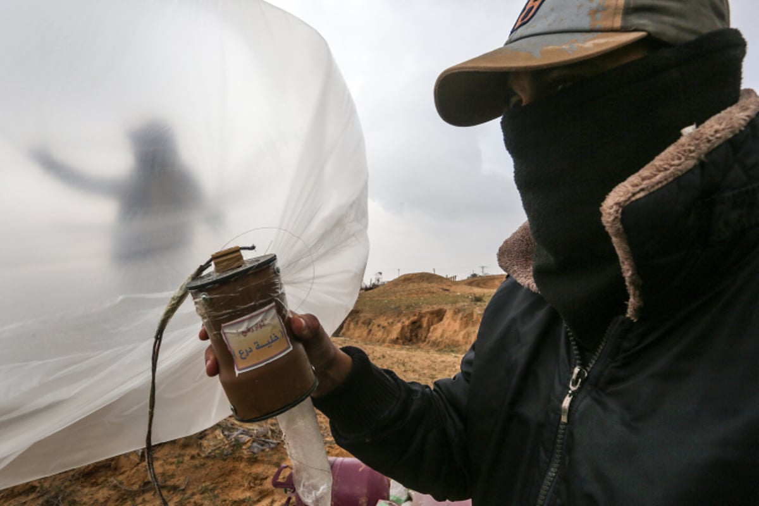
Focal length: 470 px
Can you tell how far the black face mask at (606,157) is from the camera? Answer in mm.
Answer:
460 millimetres
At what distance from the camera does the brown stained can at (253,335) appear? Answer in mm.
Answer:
486 millimetres
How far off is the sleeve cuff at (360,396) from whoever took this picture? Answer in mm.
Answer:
566 millimetres
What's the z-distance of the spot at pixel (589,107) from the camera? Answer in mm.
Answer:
464 millimetres
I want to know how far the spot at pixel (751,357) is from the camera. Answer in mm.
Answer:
369 millimetres
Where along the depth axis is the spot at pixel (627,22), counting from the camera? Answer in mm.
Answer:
426 millimetres
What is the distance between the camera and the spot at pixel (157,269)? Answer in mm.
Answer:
649 millimetres
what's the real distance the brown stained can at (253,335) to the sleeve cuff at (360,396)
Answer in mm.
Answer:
160 millimetres
